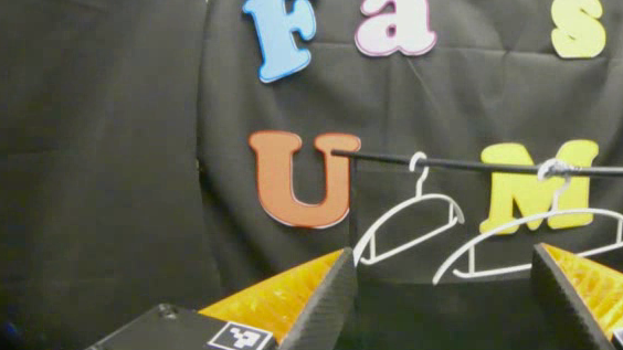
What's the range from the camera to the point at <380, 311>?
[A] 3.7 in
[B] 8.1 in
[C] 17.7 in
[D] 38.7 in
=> [D] 38.7 in
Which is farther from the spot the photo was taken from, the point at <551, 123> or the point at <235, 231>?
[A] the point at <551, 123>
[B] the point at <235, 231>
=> [B] the point at <235, 231>
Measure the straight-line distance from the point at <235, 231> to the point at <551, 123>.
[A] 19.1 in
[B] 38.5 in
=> [B] 38.5 in
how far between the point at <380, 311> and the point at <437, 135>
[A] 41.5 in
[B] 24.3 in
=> [B] 24.3 in
